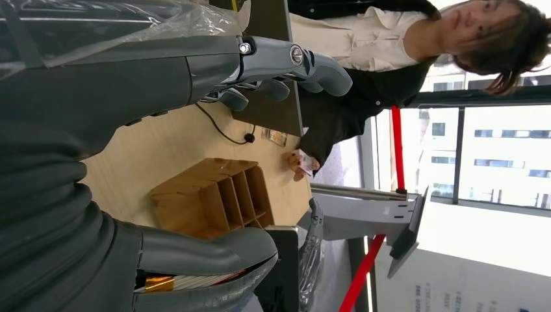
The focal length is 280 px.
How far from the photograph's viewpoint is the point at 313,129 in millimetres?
805

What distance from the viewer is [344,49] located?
75.3cm

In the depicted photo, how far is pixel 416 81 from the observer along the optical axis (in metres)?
0.750

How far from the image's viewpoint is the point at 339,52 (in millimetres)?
758

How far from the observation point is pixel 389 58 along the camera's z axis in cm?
72.1

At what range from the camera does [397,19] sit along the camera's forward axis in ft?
2.275

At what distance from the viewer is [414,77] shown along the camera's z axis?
74.3 cm

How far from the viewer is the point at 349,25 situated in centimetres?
73.7
